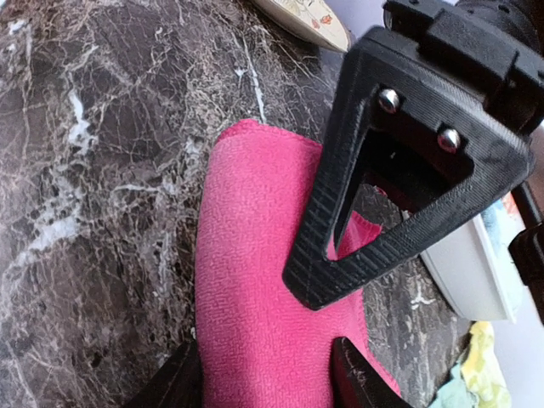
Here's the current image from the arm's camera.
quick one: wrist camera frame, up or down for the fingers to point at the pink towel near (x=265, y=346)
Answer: Up
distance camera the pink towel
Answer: Around 0.076 m
